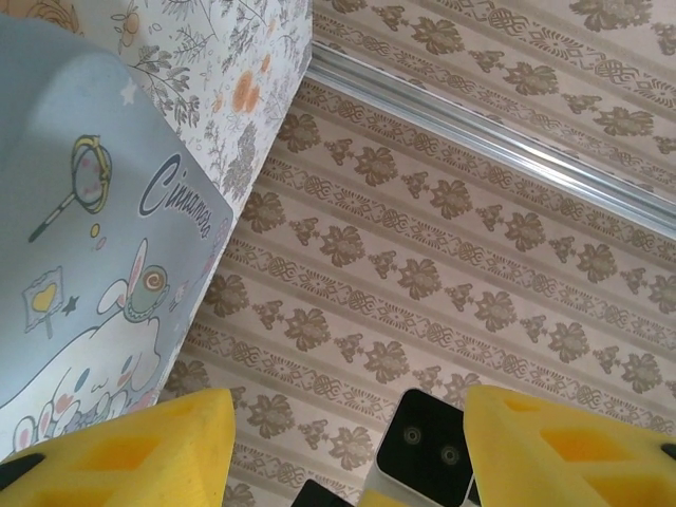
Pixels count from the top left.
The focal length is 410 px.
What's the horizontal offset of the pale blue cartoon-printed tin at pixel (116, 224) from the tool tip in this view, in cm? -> Left: 6.3 cm.
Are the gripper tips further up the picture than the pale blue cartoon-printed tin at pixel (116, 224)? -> No.
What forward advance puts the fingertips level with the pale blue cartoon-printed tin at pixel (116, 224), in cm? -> Approx. 3.4 cm.
